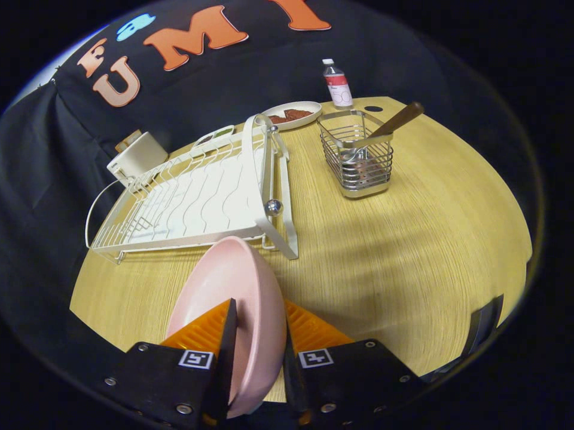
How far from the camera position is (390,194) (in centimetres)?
24.1

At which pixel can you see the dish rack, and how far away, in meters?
[202,197], 0.345 meters

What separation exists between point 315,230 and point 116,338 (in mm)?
414

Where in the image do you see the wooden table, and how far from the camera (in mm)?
[404, 257], 185 mm

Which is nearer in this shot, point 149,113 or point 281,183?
point 281,183

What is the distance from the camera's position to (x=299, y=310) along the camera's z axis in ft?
0.39

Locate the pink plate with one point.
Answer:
(237, 292)

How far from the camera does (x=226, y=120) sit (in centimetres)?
63.8

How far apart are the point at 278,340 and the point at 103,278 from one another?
0.48 meters

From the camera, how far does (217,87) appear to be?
0.51 m

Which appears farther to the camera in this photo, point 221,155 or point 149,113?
point 149,113

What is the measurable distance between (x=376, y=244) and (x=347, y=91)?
458 mm

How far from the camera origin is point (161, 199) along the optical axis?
39.4 centimetres

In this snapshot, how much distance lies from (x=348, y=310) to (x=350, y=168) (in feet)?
0.57

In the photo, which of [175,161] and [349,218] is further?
[175,161]

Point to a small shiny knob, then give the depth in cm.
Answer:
(272,208), 17.4 cm

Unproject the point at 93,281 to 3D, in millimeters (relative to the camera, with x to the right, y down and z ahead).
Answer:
(-495, 200, 289)

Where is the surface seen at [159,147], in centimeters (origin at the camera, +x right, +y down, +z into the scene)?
(-44.5, -29.2, 55.6)

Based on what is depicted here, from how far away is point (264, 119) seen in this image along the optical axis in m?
0.26

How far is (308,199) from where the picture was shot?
275 millimetres

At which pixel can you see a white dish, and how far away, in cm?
[292, 114], 46.3 cm

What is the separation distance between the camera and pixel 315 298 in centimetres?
18.5
